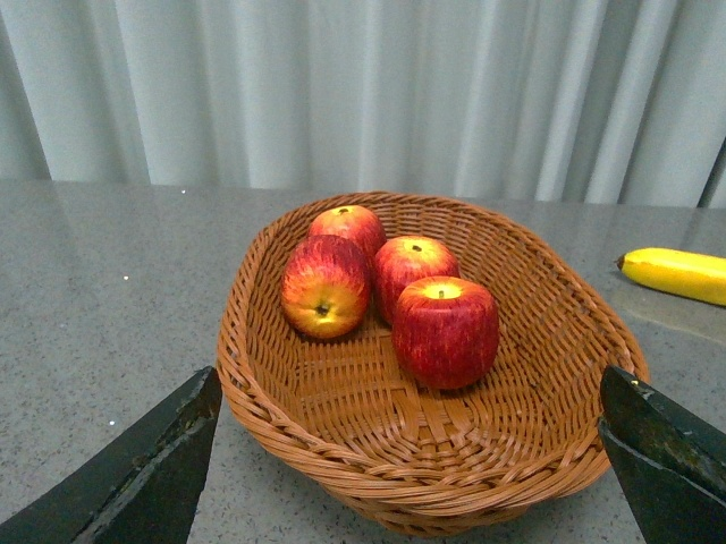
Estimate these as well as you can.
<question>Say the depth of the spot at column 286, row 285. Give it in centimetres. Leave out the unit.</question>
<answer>31.5</answer>
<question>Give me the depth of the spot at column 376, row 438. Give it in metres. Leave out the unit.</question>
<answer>0.256</answer>
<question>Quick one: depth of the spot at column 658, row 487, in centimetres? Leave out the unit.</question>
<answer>8.1</answer>
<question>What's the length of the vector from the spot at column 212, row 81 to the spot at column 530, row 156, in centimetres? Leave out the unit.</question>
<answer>46.2</answer>
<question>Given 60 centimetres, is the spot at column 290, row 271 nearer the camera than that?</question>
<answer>yes</answer>
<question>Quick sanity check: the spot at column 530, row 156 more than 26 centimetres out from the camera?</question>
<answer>yes</answer>
